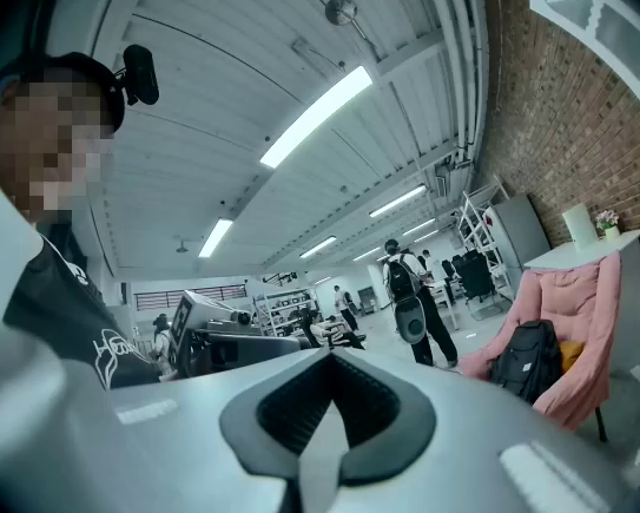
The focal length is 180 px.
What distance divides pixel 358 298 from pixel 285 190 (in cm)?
362.3

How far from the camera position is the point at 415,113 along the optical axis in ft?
5.704

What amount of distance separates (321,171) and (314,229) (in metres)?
1.691

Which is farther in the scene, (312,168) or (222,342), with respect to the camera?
(312,168)

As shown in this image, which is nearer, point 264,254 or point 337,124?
point 337,124

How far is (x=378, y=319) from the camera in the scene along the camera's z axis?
16.283 ft

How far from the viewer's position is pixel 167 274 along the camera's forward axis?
3.309m

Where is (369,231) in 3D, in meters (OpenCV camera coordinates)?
(1.264, -0.640, 4.429)

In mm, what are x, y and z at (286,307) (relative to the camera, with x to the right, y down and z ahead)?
(-895, 1361, 4657)

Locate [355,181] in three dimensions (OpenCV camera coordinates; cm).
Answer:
(59.5, -129.7, 288.5)

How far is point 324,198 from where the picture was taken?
10.284 feet

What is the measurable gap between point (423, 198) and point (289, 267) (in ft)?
12.669

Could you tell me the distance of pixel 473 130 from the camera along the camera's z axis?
1.557m

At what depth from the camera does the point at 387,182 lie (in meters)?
3.003

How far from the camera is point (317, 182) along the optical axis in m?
2.646

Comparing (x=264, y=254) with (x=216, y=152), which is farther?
(x=264, y=254)

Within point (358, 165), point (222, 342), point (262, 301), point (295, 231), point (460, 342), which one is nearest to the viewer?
point (222, 342)

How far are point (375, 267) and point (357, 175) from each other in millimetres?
2862

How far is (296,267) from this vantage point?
476.9cm

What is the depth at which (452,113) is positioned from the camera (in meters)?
1.741

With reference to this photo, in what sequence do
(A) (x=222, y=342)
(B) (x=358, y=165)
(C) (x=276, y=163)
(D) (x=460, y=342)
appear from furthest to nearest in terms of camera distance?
1. (B) (x=358, y=165)
2. (D) (x=460, y=342)
3. (C) (x=276, y=163)
4. (A) (x=222, y=342)

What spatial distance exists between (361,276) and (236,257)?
3.349m

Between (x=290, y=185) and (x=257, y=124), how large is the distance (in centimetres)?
108.4
